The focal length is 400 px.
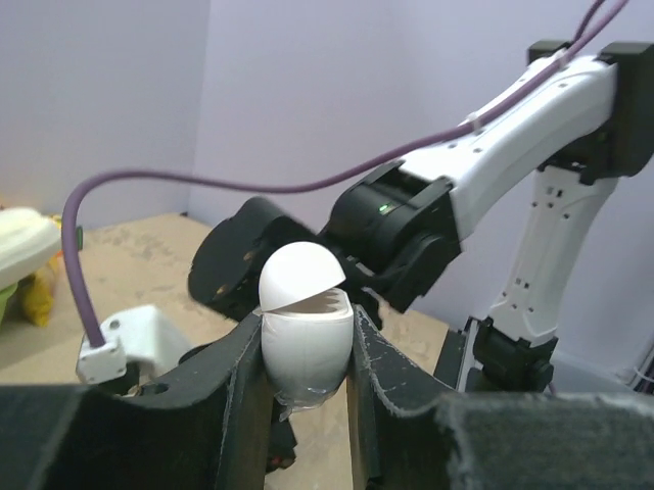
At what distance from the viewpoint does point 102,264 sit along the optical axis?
67.6 centimetres

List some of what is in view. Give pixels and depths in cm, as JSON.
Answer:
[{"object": "charging case", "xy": [304, 327], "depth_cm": 11.4}]

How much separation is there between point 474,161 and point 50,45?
68.9 centimetres

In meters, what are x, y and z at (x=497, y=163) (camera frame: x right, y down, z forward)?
(0.118, -0.061, 0.285)

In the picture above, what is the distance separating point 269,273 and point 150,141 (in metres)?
0.849

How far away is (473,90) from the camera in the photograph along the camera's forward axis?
0.702 metres

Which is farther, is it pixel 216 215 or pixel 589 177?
pixel 216 215

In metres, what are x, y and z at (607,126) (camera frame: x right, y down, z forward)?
(0.230, -0.102, 0.330)

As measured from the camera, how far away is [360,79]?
0.778 m

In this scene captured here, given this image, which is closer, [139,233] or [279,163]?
[139,233]

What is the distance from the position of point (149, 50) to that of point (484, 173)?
2.479 feet

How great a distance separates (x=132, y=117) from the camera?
2.588 ft

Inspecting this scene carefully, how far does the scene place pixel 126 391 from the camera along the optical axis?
0.737ft

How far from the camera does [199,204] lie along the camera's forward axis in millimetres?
1017

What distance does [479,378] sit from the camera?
1.746ft

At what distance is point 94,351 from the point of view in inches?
8.62

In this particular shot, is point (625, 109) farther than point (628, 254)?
No

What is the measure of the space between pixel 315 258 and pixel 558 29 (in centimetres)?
71.5
